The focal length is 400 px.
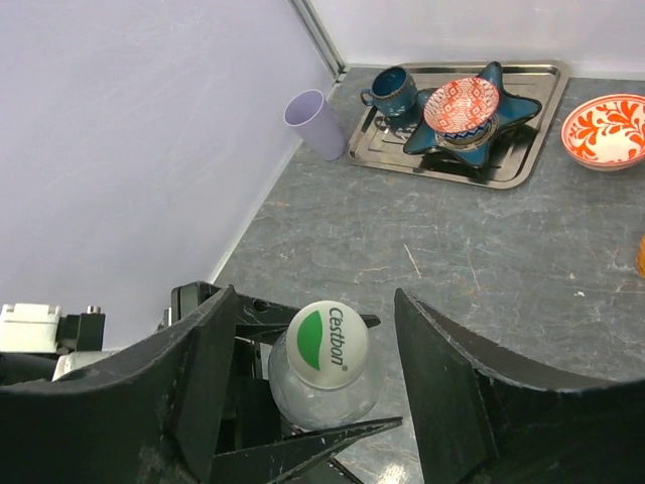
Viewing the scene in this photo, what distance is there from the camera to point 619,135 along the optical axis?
545mm

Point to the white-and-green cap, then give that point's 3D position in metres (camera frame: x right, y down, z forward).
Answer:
(328, 340), at (0.003, 0.038, 0.155)

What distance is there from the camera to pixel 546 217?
0.561 metres

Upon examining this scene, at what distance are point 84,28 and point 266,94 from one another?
14.43 inches

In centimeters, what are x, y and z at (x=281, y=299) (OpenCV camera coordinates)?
(-7.1, 10.5, 72.2)

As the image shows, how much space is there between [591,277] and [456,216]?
0.667ft

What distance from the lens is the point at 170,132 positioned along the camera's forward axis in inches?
28.97

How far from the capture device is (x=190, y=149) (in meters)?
0.775

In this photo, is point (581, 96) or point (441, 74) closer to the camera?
point (581, 96)

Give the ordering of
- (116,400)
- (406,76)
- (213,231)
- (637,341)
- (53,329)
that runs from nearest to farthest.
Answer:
(116,400), (53,329), (637,341), (406,76), (213,231)

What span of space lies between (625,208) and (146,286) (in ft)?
2.674

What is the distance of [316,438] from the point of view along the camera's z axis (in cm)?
20.7

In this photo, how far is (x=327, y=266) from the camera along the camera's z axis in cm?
70.6

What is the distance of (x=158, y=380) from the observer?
0.077 m

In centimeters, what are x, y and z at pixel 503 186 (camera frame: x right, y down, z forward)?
(28.2, -8.8, 60.6)

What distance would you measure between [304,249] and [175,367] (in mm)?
663

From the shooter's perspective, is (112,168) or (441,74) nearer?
(112,168)

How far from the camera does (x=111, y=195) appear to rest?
2.267 ft
